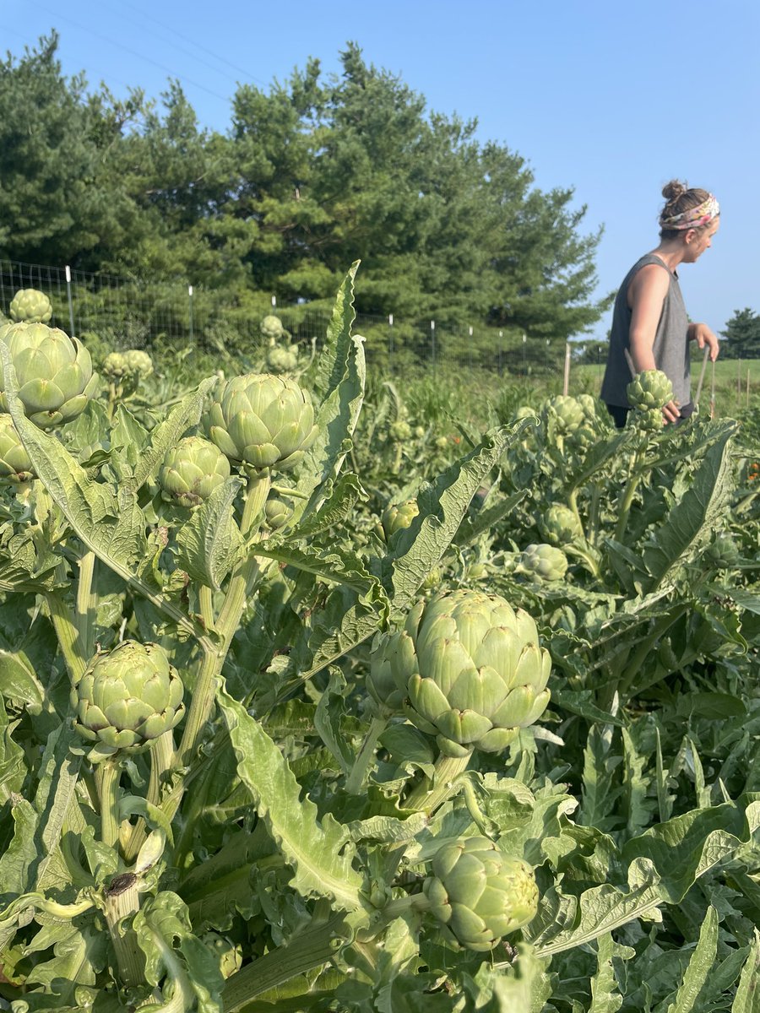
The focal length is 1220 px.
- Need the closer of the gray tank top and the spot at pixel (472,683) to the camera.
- the spot at pixel (472,683)
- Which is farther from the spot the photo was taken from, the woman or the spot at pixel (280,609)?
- the woman
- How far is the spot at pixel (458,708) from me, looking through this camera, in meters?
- around 1.7 metres
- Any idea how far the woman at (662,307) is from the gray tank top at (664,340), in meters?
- around 0.1 metres
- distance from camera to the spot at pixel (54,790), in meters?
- around 1.8 metres
